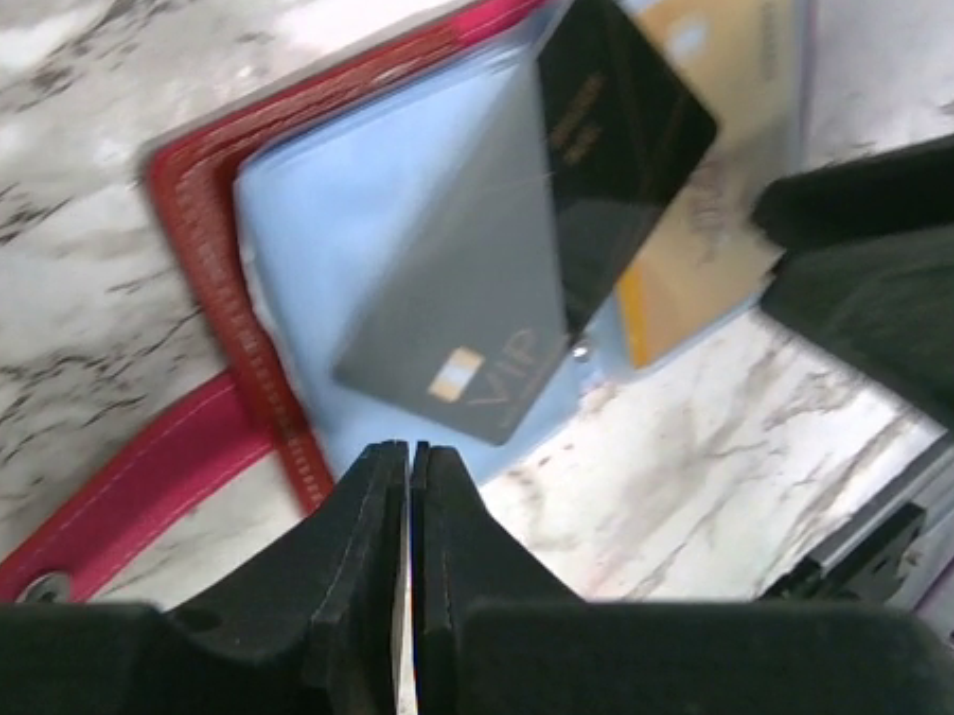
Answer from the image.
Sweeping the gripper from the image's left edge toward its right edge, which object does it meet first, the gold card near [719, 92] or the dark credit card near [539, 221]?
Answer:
the dark credit card
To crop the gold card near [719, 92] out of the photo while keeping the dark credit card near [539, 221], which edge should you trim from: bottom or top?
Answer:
top
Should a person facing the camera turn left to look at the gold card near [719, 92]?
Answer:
yes
